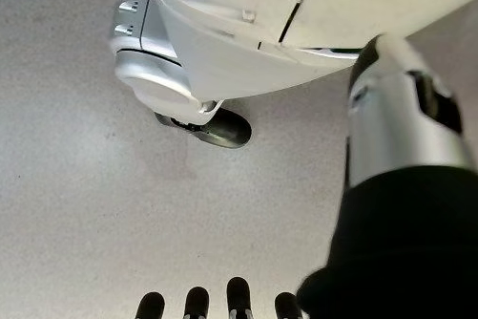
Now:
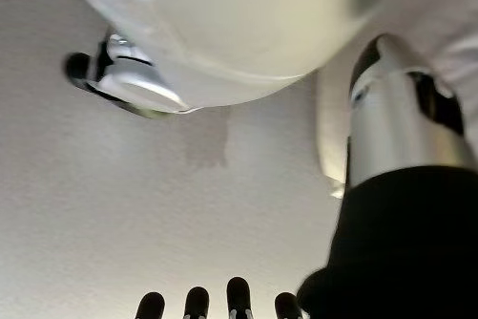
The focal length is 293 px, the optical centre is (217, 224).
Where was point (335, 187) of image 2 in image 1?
hidden
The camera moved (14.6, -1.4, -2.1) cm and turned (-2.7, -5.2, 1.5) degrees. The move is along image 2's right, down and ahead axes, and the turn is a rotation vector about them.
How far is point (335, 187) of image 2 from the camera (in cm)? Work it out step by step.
Same point in image 1: hidden, so can't triangulate
Depth ≈ 61.7 cm
